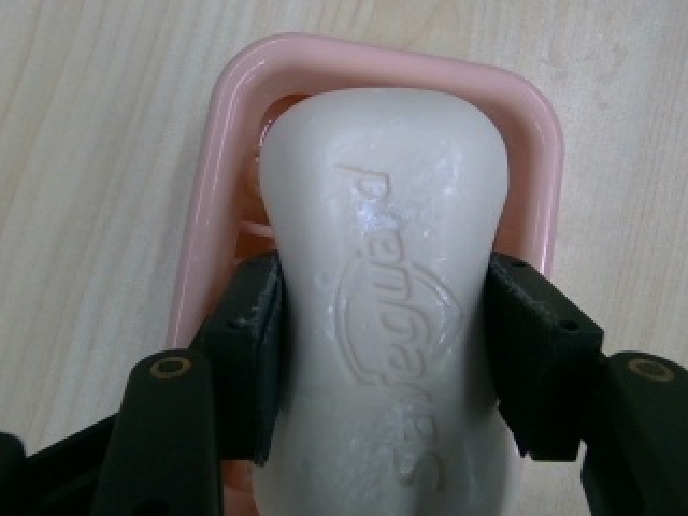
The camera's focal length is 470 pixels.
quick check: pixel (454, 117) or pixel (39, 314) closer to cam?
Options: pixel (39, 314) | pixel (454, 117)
pixel (454, 117)
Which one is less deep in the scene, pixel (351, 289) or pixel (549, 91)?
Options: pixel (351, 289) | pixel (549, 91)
pixel (351, 289)
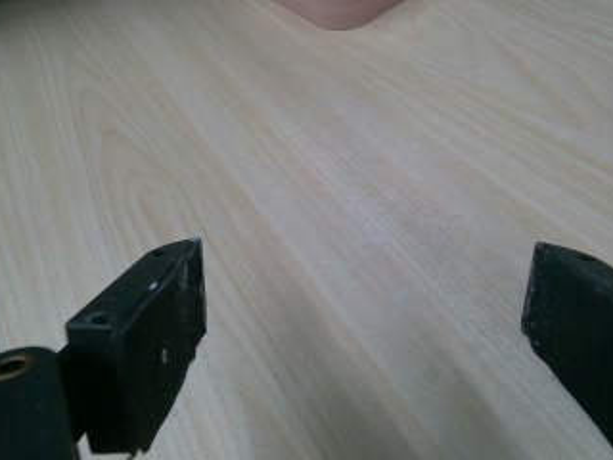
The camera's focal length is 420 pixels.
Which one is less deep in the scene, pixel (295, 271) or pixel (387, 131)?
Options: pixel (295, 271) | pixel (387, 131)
pixel (295, 271)
